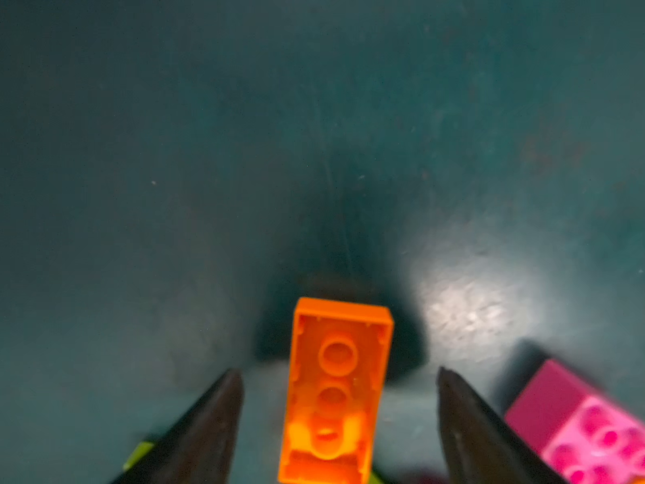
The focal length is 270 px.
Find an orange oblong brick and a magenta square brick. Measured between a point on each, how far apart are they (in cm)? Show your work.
Orange oblong brick: pixel (336, 389), depth ~ 8.9 cm
Magenta square brick: pixel (578, 422), depth ~ 8.7 cm
Offset across the image ~ 7.9 cm
Depth offset = 8.9 - 8.7 = 0.2 cm
Distance = sqrt(offset across the image**2 + depth offset**2) = sqrt(7.9**2 + 0.2**2) = 7.9 cm
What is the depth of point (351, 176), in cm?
8.9
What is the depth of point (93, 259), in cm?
9.5
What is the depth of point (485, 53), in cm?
8.2
